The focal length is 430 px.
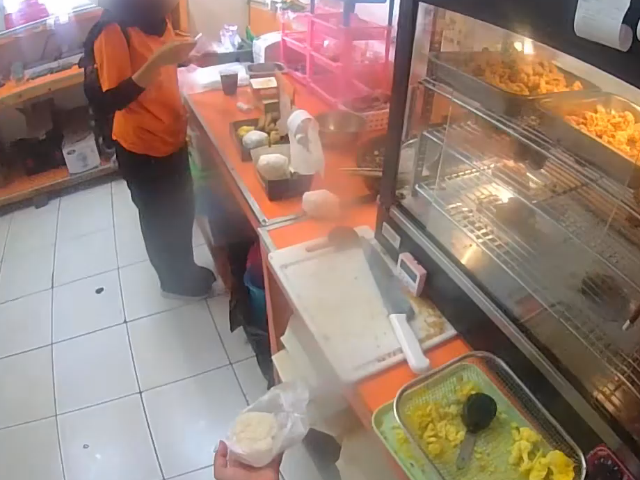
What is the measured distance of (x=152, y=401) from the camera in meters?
1.496

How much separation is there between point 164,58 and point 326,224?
0.704 m

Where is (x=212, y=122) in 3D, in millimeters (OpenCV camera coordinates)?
(-410, -445, 1551)

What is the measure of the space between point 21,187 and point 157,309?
1.630m

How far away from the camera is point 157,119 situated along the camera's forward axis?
1391 millimetres

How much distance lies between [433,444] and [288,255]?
48.5 cm

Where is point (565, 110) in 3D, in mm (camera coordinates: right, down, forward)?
(404, -213, 598)

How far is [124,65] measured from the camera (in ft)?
3.706

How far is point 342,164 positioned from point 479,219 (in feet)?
1.548

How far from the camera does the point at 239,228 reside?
5.740 ft

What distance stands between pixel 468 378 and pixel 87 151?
2.672 m

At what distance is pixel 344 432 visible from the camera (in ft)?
3.377

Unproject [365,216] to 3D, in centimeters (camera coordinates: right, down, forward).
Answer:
(10.4, -5.3, 98.7)

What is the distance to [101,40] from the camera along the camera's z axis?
42.00 inches

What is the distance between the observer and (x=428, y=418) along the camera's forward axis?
60.5 centimetres

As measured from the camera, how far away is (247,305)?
1708 millimetres

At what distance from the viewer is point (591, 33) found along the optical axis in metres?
0.322
